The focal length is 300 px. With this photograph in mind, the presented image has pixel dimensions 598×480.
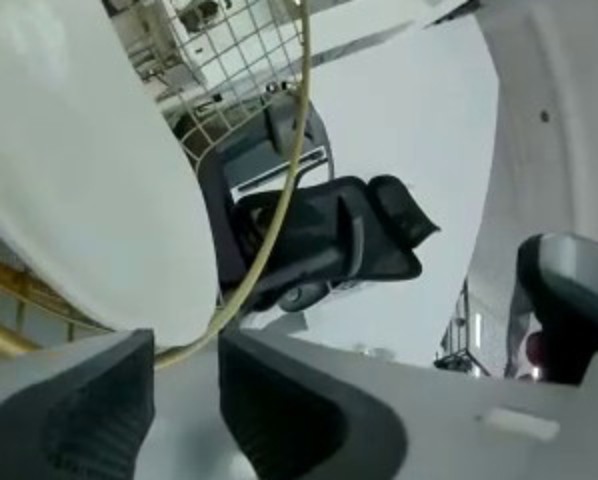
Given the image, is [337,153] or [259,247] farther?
[337,153]

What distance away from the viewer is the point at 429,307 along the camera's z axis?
367.8 cm

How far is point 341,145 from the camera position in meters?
2.936

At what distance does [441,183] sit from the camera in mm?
3308

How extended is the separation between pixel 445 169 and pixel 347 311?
70.34 inches

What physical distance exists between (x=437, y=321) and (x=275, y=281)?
3.608 m

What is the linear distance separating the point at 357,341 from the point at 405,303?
65.9cm

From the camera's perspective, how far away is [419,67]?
116.13 inches

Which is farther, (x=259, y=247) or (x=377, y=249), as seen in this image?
(x=377, y=249)

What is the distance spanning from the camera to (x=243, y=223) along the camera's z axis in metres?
0.910

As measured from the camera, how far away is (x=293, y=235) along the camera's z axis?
105.4cm

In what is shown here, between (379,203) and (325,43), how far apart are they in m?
1.429

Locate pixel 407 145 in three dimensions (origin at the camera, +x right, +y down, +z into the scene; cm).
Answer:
(112.4, -91.1, 310.9)

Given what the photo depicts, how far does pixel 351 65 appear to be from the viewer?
276.6 cm

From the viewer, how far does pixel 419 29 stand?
2.680 m

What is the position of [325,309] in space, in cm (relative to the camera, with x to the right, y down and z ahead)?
(28.0, 71.1, 331.2)
